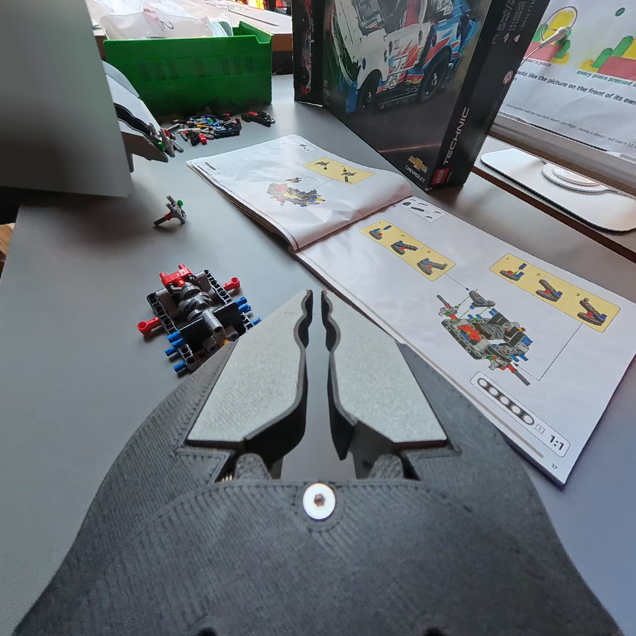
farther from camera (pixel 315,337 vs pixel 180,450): pixel 315,337
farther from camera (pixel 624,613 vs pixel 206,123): pixel 206,123
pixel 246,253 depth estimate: 0.28 m
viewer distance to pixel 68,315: 0.22 m
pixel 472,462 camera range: 0.06 m
